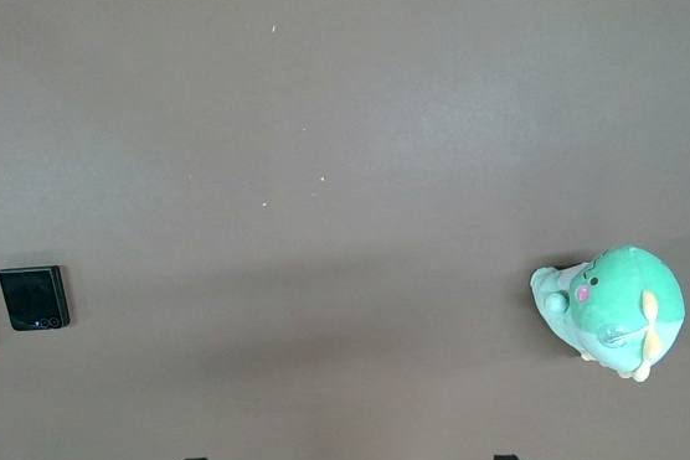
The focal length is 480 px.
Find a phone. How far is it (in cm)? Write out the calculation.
Location: (35, 298)
Edge pixels: (28, 268), (40, 329)
Size in pixels = √((40 − 28)² + (329 − 268)²) = 62 px
Real size ≈ 8.2 cm
Depth = focal length × real size / size in pixels = 480 × 8.2 / 62 = 63.5 cm
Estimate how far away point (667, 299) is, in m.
0.439
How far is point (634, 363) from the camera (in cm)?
46.2
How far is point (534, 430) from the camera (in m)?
0.660
